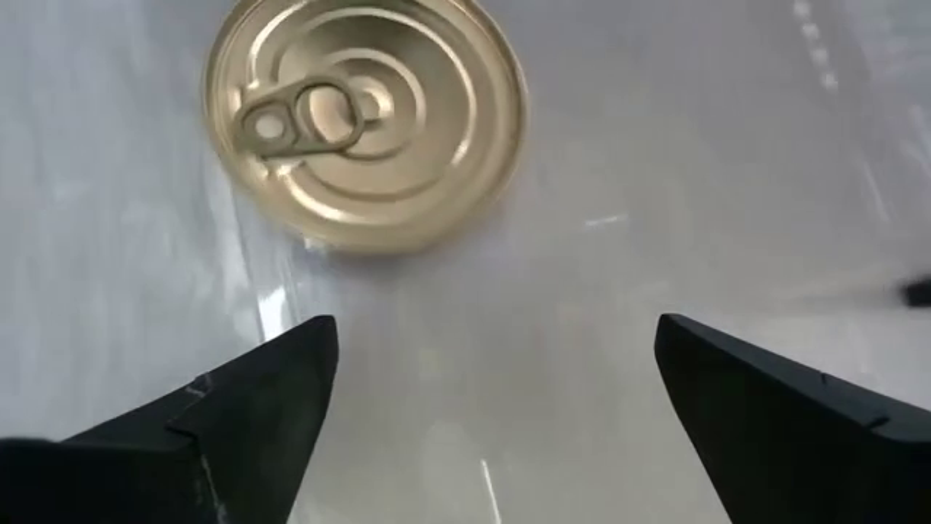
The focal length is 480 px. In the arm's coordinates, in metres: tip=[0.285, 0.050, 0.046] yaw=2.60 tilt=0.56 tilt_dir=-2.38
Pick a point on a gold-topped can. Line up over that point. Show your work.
Gold-topped can: pixel (367, 93)
Spot straight below the gripper: (459, 343)
Gap right in the picture ≈ -0.035 m
Gap up in the picture ≈ 0.072 m
Picture right, in the arm's axes = (cos(yaw), sin(yaw)) = (cos(2.60), sin(2.60)) = (-0.857, 0.516)
Picture up, in the arm's axes = (-sin(yaw), cos(yaw)) = (-0.516, -0.857)
Move = gap right × picture right + gap up × picture up = -0.035 × (-0.857, 0.516) + 0.072 × (-0.516, -0.857) = (-0.007, -0.080) m
Goal = tip + move = (0.285, 0.050) + (-0.007, -0.080) = (0.278, -0.030) m
Distance to move = √((-0.007)² + (-0.080)²) = 0.080 m
Lined up before moving (within 0.02 m)? 0.080 ≥ 0.02, so no
